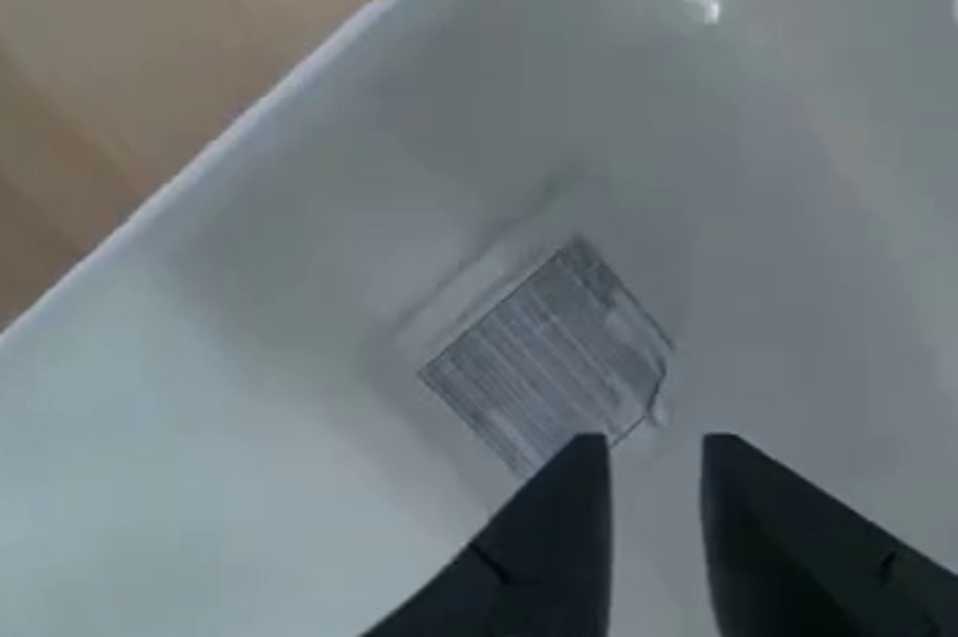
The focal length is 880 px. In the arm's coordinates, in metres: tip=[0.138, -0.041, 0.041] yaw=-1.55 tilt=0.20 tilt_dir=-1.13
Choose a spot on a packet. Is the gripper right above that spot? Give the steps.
Packet: pixel (546, 349)
Spot straight below the gripper: (587, 341)
Gap right in the image ≈ -0.008 m
Gap up in the image ≈ -0.002 m
Image right, in the arm's axes = (cos(yaw), sin(yaw)) = (cos(-1.55), sin(-1.55)) = (0.021, -1.000)
Image up, in the arm's axes = (-sin(yaw), cos(yaw)) = (1.000, 0.021)
Move = gap right * image right + gap up * image up = -0.008 * (0.021, -1.000) + (-0.002) * (1.000, 0.021) = (-0.002, 0.008) m
New position = tip + move = (0.138, -0.041) + (-0.002, 0.008) = (0.136, -0.033) m
Length of the move = sqrt((-0.002)^2 + 0.008^2) = 0.008 m
Lined up (within 0.02 m)? 0.008 < 0.02, so yes
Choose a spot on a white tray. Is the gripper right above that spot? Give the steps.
White tray: pixel (837, 371)
Spot straight below the gripper: (587, 341)
Gap right in the image ≈ 0.052 m
Gap up in the image ≈ -0.010 m
Image right, in the arm's axes = (cos(yaw), sin(yaw)) = (cos(-1.55), sin(-1.55)) = (0.021, -1.000)
Image up, in the arm's axes = (-sin(yaw), cos(yaw)) = (1.000, 0.021)
Move = gap right * image right + gap up * image up = 0.052 * (0.021, -1.000) + (-0.010) * (1.000, 0.021) = (-0.009, -0.052) m
New position = tip + move = (0.138, -0.041) + (-0.009, -0.052) = (0.129, -0.093) m
Length of the move = sqrt((-0.009)^2 + (-0.052)^2) = 0.053 m
Lined up (within 0.02 m)? 0.053 >= 0.02, so no
